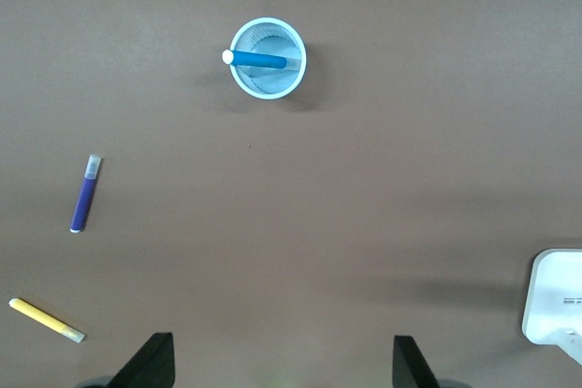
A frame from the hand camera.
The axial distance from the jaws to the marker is 12.4 inches.
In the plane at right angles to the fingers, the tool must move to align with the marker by 2.0 inches left and 8.0 inches up.
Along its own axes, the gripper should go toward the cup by 1.9 inches left and 7.6 inches up.
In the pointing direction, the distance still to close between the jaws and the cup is 15.5 inches.
